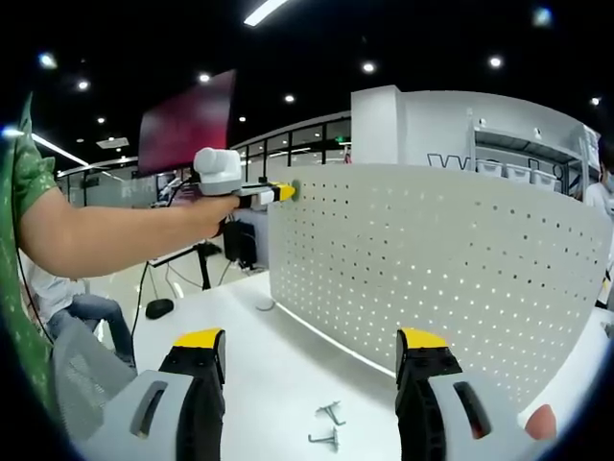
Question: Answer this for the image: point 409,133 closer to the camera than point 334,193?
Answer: No

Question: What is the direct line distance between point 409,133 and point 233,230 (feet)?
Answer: About 9.0 ft

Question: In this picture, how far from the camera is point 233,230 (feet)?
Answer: About 8.6 ft

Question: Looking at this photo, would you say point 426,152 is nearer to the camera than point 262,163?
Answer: Yes

